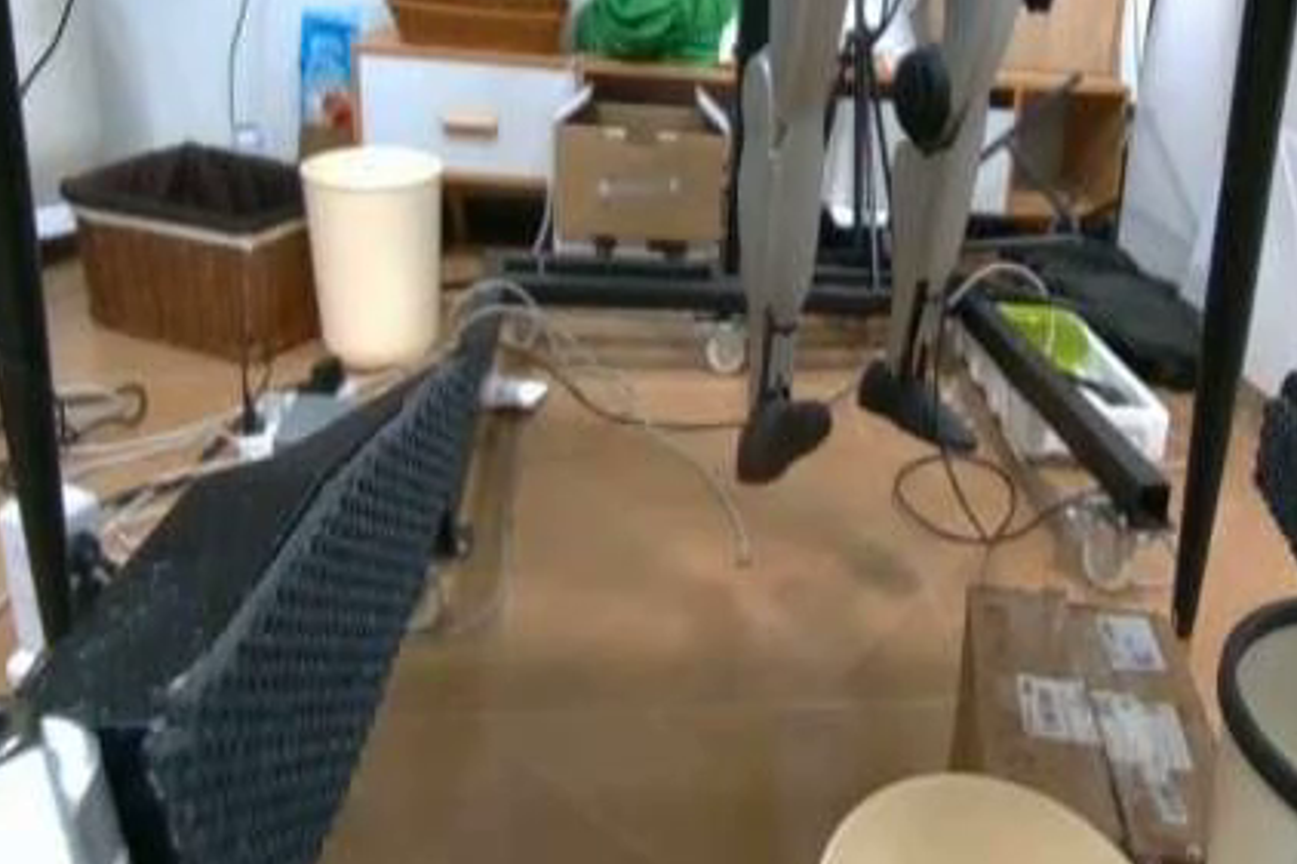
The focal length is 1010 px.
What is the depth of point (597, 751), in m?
1.13
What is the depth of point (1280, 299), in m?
1.91
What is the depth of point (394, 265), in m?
1.81
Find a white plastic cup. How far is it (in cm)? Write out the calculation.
Pixel: (373, 195)
Endpoints: (311, 259), (437, 259)
Size in pixels = 437 - 311 = 126 px
Actual size ≈ 21.7 cm
Distance from the camera = focal length · actual size / size in pixels = 1010 · 21.7 / 126 = 173.9 cm
